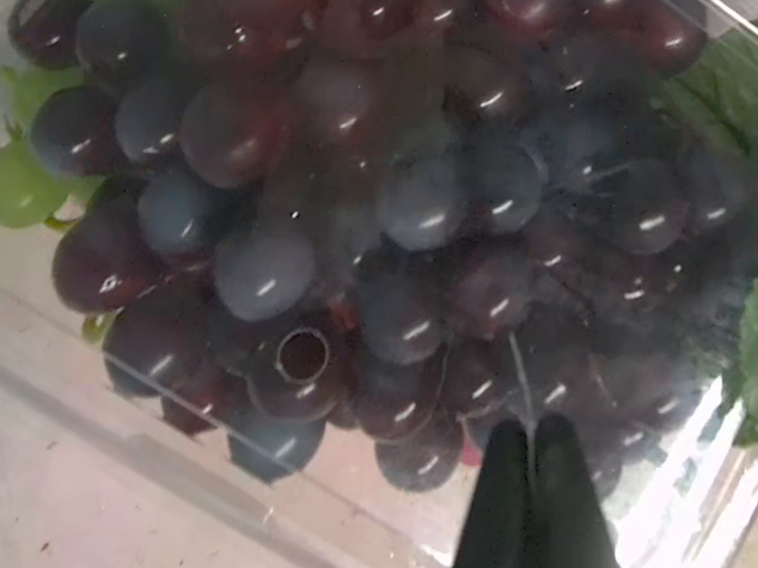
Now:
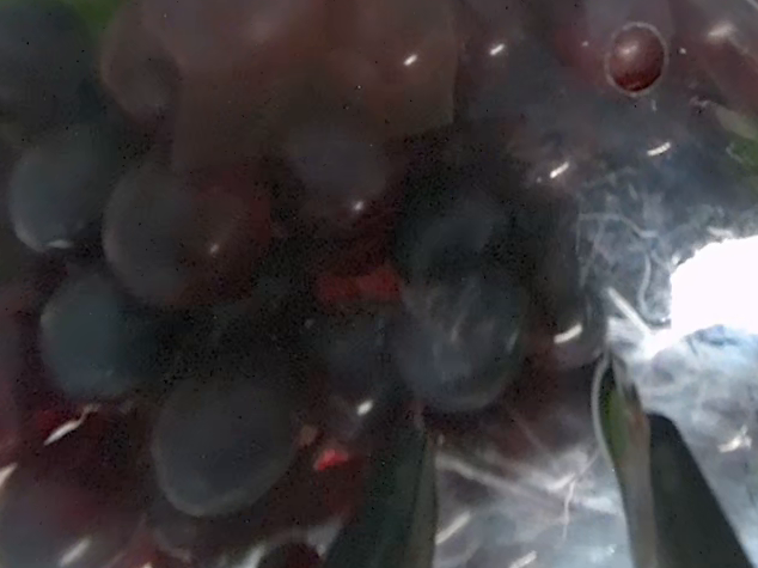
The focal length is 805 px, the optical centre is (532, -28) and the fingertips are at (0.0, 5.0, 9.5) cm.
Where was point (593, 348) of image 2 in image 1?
[521, 218]
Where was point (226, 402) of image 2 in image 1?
[263, 248]
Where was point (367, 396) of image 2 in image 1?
[359, 250]
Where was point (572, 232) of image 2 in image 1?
[508, 141]
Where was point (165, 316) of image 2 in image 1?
[223, 193]
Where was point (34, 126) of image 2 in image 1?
[128, 79]
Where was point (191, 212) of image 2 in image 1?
[236, 119]
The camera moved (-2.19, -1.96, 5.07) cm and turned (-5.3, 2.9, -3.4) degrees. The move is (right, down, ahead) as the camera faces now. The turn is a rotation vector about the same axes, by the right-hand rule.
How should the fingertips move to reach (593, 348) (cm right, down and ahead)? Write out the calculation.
Match in image 1: (521, 218)
Lens distortion: small
With the camera's turn undone = (521, 218) rotated by (5.3, -2.9, 3.4) degrees = (469, 137)
Parallax in y = 137 - 348 = -211 px
Pixels from centre = 137 - (-28) = 165 px
Depth = (focal length * move down - pixels from centre * move ahead) / parallax = (805 * (-1.96) - 165 * 5.07) / (-211) = (-1577.8 - 836.55) / (-211) = -2414.35 / (-211) = 11.4 cm
Right of the camera ≈ 0.9 cm
Down from the camera ≈ 5.0 cm
From the fingertips = (right, down, depth) - fingertips = (0.9, 5.0, 11.4) - (0.0, 5.0, 9.5) = (0.9, 0.0, 1.9) cm
Would closing now pinch that exact spot? no
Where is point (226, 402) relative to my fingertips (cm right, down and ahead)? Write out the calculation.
Match in image 1: (263, 248)
Lens distortion: small
With the camera's turn undone = (263, 248) rotated by (5.3, -2.9, 3.4) degrees = (211, 154)
Parallax in y = 154 - 402 = -248 px
Pixels from centre = 154 - (-28) = 182 px
Depth = (focal length * move down - pixels from centre * move ahead) / parallax = (805 * (-1.96) - 182 * 5.07) / (-248) = (-1577.8 - 922.74) / (-248) = -2500.54 / (-248) = 10.1 cm
Right of the camera ≈ -3.8 cm
Down from the camera ≈ 5.0 cm
From the fingertips = (right, down, depth) - fingertips = (-3.8, 5.0, 10.1) - (0.0, 5.0, 9.5) = (-3.8, 0.0, 0.6) cm
Would closing now pinch that exact spot? maybe
